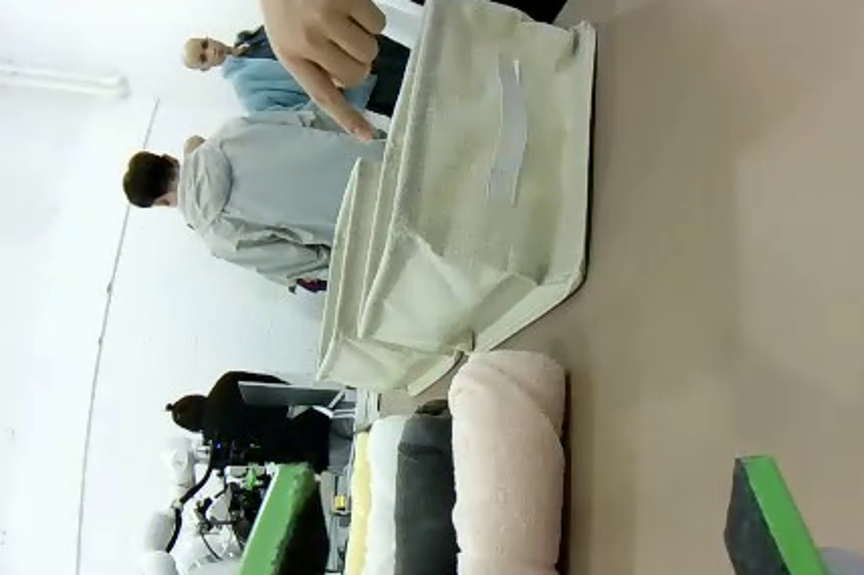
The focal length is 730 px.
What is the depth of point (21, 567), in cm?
341.2
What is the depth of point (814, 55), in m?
0.294
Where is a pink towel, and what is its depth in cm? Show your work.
Position in the image: (501, 511)
Endpoints: (454, 518), (559, 523)
Span in pixels = sqrt((559 - 454)^2 + (523 - 518)^2) = 105 px
Real span ≈ 6.6 cm
Depth = focal length * real span / span in pixels = 730 * 6.6 / 105 = 45.9 cm
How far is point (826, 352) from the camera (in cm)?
26.6
